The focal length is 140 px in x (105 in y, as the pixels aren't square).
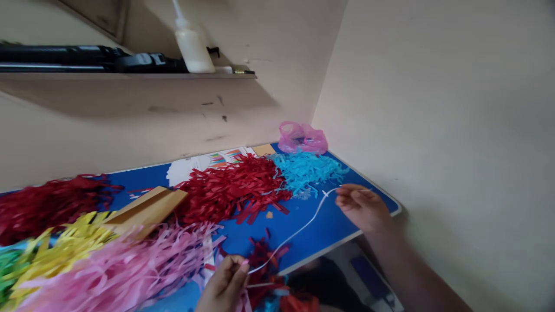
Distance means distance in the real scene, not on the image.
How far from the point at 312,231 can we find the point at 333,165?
30.0 centimetres

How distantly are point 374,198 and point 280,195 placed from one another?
282 mm

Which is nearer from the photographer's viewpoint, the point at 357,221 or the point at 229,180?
the point at 357,221

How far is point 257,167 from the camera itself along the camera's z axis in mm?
525

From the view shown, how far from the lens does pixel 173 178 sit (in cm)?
51.7

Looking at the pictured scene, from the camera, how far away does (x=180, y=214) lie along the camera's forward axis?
40.7cm

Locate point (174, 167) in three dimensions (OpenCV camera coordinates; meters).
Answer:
(-0.439, 0.062, 0.565)

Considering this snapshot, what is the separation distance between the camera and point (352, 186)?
26.1 centimetres

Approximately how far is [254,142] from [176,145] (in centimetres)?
33.0

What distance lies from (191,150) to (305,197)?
547 millimetres

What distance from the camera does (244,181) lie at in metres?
0.475

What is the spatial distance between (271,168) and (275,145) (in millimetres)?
198

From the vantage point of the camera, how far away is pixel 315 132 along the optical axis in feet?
2.104

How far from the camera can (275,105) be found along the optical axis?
0.587 meters

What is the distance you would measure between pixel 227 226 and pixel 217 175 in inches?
8.31

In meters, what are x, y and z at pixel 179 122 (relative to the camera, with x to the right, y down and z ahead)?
(-0.361, -0.159, 0.487)

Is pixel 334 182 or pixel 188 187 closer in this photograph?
pixel 188 187

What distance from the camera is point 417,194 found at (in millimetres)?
502

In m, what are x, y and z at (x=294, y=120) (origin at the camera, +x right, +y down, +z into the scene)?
(0.066, -0.234, 0.678)

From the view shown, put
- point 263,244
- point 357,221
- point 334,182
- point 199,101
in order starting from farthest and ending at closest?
point 334,182 → point 199,101 → point 263,244 → point 357,221

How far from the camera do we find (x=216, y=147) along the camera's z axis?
644mm

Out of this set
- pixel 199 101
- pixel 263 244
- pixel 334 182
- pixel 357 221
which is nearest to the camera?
pixel 357 221
